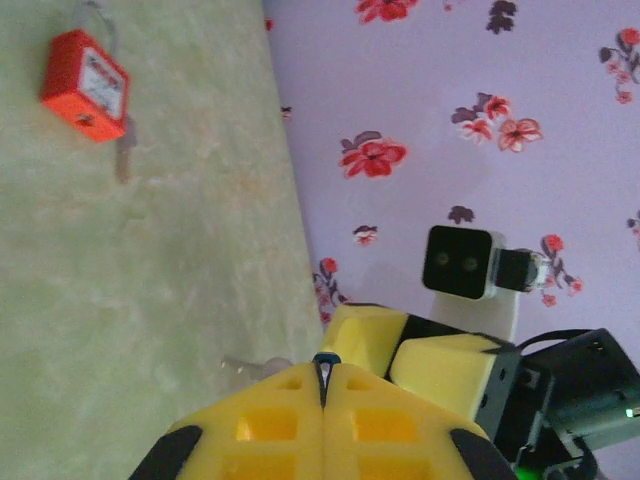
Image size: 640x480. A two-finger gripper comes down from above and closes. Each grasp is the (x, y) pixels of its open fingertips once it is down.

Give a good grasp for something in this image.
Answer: [[11, 19], [130, 129]]

